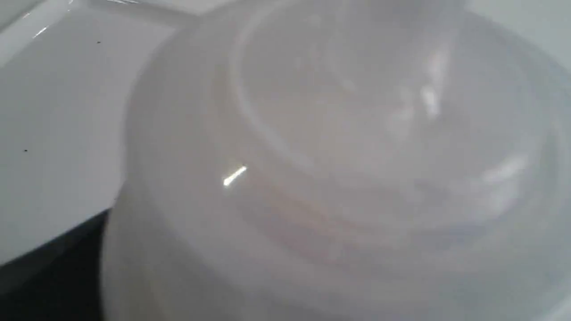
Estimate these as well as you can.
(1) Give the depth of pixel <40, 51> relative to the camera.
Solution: Roughly 11.7 inches from the viewpoint.
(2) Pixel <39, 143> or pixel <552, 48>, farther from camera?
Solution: It's pixel <552, 48>.
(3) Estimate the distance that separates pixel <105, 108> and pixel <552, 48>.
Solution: 13.7 inches or so.
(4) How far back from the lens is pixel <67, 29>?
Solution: It's 12.4 inches away.
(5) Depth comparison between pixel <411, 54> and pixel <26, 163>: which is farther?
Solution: pixel <411, 54>
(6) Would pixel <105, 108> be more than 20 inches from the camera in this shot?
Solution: No
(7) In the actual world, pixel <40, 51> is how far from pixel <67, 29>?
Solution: Best guess: 1.2 inches.
